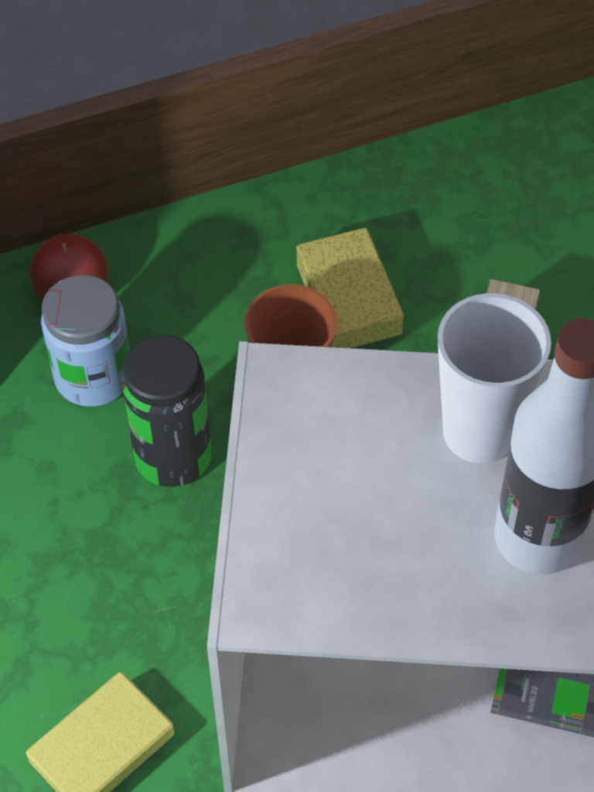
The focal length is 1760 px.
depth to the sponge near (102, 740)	136 cm
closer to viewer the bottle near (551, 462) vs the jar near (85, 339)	the bottle
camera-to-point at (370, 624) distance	114 cm
